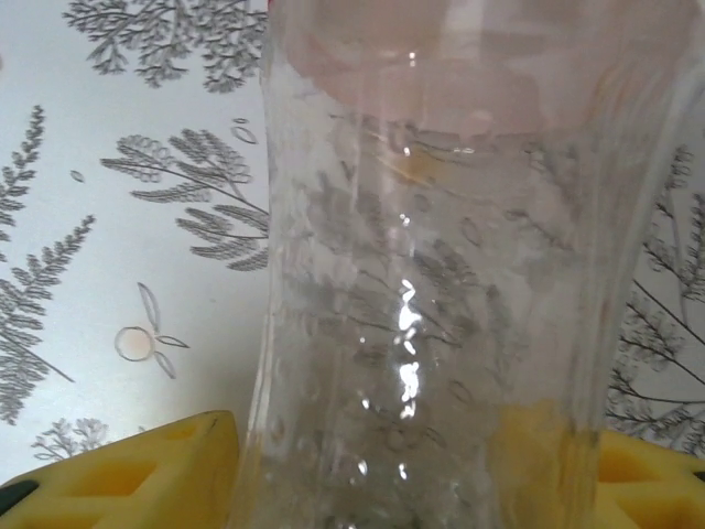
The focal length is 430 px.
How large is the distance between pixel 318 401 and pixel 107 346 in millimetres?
49

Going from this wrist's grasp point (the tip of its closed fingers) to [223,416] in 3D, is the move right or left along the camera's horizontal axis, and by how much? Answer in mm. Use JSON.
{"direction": "left", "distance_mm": 28}

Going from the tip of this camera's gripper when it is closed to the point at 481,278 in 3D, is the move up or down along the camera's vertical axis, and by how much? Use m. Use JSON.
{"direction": "up", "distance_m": 0.032}

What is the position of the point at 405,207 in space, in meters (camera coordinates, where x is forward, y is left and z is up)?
(0.097, -0.011, 0.013)

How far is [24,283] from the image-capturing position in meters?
0.10

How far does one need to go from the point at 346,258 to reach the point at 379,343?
2.0cm

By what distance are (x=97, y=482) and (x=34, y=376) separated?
0.04 metres

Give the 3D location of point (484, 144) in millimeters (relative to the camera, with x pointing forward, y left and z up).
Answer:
(99, -30, 27)

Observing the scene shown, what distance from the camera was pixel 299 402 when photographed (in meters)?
0.10

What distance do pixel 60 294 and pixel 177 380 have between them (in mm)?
33

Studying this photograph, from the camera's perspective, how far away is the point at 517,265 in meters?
0.10

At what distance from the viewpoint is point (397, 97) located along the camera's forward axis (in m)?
0.10

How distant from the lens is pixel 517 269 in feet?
0.33

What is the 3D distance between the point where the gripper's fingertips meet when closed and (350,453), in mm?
7

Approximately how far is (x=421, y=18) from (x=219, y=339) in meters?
0.09

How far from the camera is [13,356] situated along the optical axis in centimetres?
9.6

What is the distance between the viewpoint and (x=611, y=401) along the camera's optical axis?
0.10 metres

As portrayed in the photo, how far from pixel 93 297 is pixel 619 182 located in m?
0.13

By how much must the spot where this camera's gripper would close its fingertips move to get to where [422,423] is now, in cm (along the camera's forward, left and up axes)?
(0.3, -1.4, 0.0)

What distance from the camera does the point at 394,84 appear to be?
9.9cm

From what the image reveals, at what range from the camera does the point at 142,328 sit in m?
0.10

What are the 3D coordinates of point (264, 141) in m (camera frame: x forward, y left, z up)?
(0.100, 0.021, 0.028)
